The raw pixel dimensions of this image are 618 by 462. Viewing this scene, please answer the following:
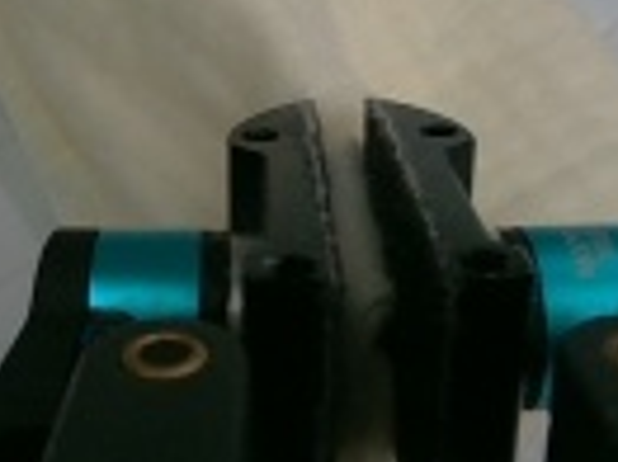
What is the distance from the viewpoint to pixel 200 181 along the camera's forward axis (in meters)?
0.114

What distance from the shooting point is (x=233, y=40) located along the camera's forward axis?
110 mm

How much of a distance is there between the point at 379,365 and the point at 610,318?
2.3 cm

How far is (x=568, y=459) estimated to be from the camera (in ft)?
0.232

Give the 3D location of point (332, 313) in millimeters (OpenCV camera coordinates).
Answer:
(2, 6, 80)

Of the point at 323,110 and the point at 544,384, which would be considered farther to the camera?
the point at 323,110

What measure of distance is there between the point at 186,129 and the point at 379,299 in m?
0.035

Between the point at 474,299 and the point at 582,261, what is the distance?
0.036ft

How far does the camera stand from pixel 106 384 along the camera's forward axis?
0.213 ft

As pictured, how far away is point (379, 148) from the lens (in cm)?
9.7

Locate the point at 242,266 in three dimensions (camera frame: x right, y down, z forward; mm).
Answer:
(-5, 3, 80)

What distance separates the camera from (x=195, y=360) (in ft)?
0.222

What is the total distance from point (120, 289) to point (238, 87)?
0.037 metres

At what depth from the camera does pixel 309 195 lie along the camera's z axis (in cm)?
8.7

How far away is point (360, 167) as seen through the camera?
102 mm

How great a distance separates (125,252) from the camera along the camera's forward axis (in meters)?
0.083

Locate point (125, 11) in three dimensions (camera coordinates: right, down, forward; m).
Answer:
(-0.022, -0.026, 0.120)

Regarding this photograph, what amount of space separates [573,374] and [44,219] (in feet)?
0.262

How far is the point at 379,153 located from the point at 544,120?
4.7cm
